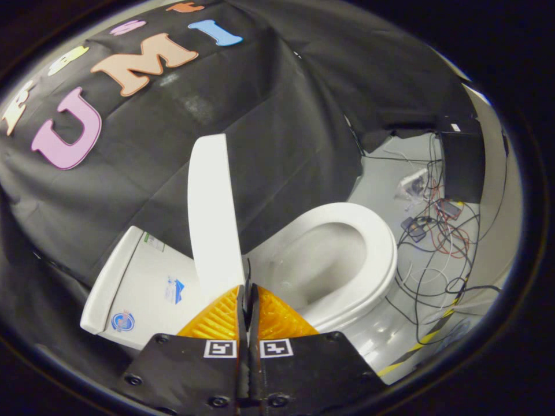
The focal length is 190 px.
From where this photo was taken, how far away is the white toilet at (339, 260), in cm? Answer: I'd estimate 43.5 centimetres.
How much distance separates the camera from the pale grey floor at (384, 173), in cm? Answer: Looks like 96.8 centimetres.
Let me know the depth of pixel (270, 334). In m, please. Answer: Close to 0.074 metres.
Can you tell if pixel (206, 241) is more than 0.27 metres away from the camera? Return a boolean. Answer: False
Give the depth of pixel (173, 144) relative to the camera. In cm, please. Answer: Estimated at 53.5 centimetres.
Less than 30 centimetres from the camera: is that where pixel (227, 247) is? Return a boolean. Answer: True
